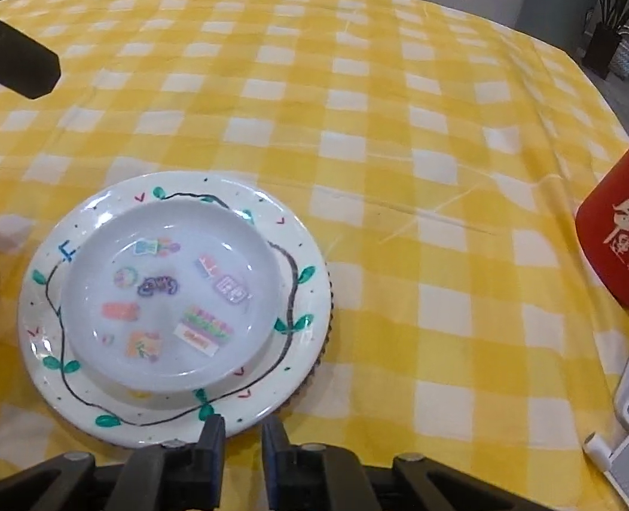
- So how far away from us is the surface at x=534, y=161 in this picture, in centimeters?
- around 30.8 centimeters
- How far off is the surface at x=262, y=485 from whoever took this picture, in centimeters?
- around 16.4 centimeters
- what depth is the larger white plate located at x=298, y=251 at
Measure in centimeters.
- around 21.1 centimeters
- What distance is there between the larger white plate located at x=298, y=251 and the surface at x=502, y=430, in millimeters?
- around 131 millimeters
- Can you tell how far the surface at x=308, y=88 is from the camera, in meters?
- around 0.333 meters
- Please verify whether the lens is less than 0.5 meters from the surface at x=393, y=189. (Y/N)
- Y
